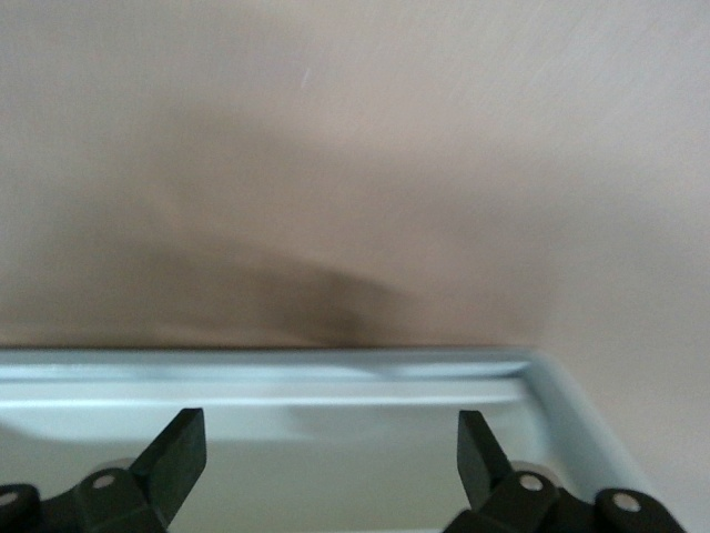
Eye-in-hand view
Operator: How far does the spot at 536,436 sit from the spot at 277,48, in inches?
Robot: about 7.2 inches
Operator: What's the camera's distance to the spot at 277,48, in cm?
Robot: about 13.9 centimetres
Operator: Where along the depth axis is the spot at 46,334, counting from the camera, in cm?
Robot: about 19.2 centimetres
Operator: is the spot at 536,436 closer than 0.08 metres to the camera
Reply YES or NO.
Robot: NO
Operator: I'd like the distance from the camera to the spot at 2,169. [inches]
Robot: about 6.1 inches
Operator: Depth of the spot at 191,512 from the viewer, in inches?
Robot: about 7.7 inches
